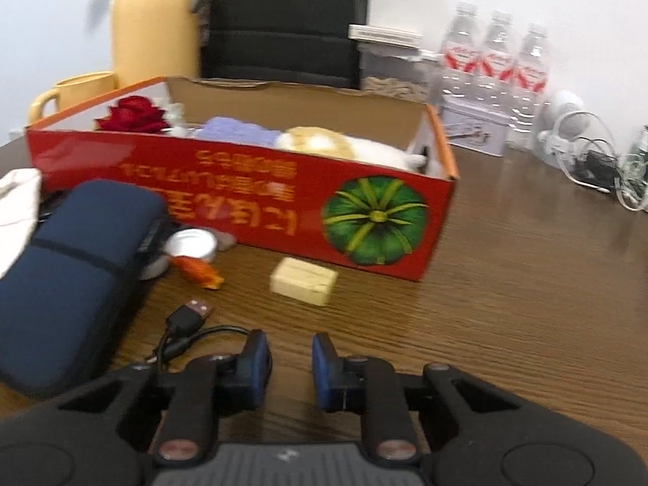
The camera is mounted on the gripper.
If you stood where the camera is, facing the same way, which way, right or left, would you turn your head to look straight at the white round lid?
Left
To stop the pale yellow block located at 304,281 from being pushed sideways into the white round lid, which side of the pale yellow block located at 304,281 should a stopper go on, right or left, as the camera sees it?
Left
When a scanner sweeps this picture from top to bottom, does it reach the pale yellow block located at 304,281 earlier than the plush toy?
No
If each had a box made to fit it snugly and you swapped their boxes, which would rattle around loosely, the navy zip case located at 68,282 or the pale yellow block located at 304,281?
The pale yellow block
